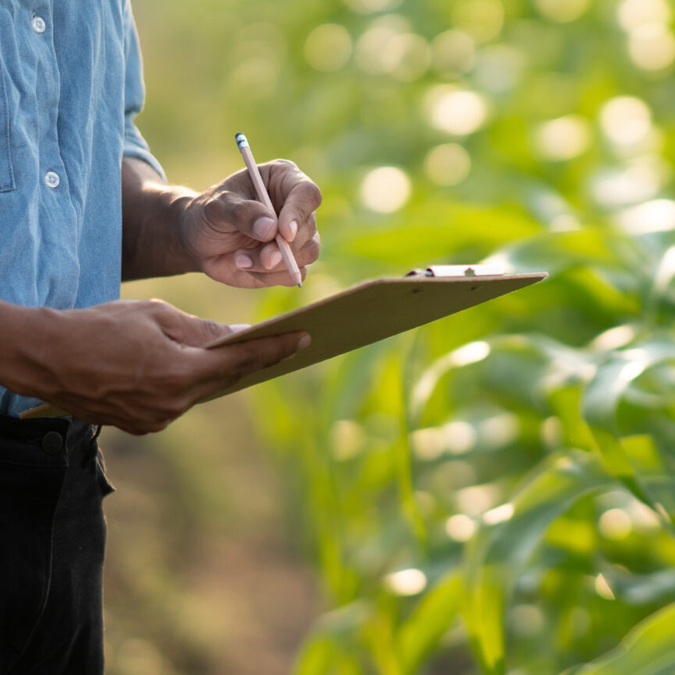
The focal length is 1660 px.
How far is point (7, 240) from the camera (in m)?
1.026
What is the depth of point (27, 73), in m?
1.057
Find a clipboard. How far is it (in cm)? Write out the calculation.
Position in the image: (367, 317)
Edges: (21, 416), (543, 273)
Span in pixels = √((543 - 21)² + (416 - 273)²) = 541 px
Physical span ≈ 33.5 cm
Distance = focal length · physical span / span in pixels = 1660 · 33.5 / 541 = 102.8 cm
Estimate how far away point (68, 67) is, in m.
1.113
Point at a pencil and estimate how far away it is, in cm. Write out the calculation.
Position in the image: (272, 208)
Edges: (238, 134), (302, 286)
Span in pixels = √((302 - 238)² + (286 - 134)²) = 165 px
Physical span ≈ 11.3 cm
Distance = focal length · physical span / span in pixels = 1660 · 11.3 / 165 = 113.7 cm
